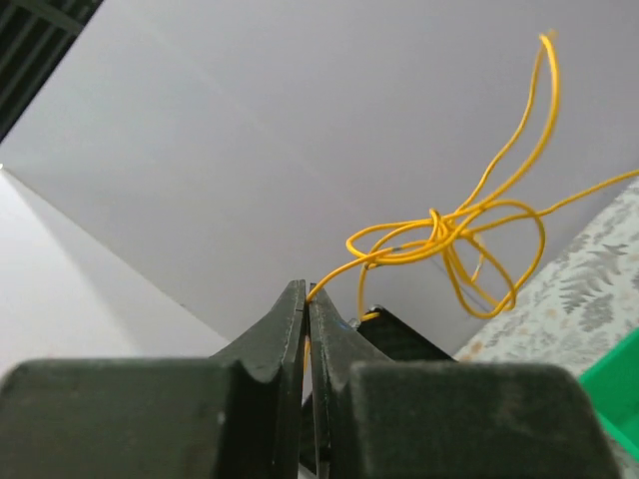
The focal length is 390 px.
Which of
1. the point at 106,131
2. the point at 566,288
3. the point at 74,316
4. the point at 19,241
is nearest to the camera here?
the point at 74,316

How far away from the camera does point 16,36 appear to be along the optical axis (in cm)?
188.9

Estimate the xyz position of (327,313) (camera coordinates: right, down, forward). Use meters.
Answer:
(0.004, 0.019, 0.107)

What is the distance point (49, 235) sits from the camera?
0.688m

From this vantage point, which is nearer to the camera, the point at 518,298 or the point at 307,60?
the point at 307,60

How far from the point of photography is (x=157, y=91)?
2.404 feet

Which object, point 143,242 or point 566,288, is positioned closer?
point 566,288

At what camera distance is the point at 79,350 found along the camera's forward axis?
532 millimetres

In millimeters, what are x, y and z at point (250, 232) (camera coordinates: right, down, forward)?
(-124, -23, 792)

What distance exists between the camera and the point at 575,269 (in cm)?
71.4

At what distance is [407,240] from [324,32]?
1.401 ft

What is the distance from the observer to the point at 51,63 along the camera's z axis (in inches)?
86.23

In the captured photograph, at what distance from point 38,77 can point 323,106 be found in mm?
2245

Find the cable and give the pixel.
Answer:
(436, 236)

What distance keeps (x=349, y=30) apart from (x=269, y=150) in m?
0.265

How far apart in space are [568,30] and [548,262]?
0.441m

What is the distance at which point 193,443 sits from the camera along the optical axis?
0.030 meters

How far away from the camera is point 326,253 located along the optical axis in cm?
80.4
